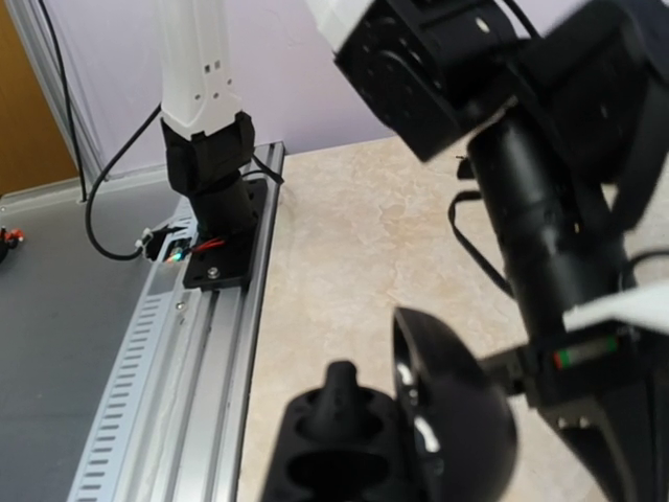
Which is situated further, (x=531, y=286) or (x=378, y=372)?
(x=378, y=372)

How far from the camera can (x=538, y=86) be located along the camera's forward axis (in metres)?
0.213

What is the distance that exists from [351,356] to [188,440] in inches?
5.55

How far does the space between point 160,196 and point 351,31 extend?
1.689 feet

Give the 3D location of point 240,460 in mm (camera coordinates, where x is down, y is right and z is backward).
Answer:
(148, -62, -360)

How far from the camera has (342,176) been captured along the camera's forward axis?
654 mm

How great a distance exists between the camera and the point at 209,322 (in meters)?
0.483

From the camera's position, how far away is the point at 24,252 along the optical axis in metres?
0.659

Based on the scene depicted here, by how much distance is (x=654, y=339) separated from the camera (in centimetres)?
19.4

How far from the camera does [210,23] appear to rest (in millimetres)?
407

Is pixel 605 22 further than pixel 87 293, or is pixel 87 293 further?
pixel 87 293

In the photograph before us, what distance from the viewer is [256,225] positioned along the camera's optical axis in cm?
58.4

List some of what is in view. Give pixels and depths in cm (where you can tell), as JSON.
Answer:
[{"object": "black charging case", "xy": [350, 455]}, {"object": "aluminium rail", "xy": [178, 366], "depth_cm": 43.9}]

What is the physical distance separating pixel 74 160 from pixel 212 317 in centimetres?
41.6

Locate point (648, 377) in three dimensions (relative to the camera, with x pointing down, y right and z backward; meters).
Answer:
(0.051, 0.129, -0.193)

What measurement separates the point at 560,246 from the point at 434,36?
0.110 meters

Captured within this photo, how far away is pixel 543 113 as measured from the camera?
0.212 m

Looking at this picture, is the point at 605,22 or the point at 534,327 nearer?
the point at 605,22
